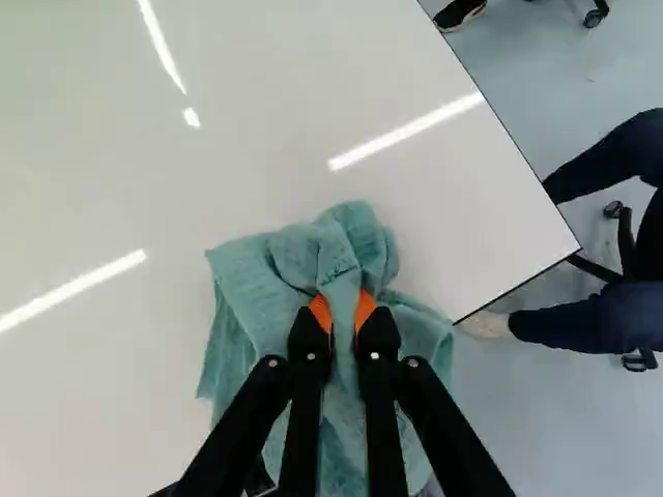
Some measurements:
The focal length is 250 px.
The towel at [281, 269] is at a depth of 6.4 inches.
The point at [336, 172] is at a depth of 9.0 inches.
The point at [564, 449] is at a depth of 37.0 inches.
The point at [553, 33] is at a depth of 47.2 inches.
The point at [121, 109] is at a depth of 9.0 inches.
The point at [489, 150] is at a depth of 9.3 inches.
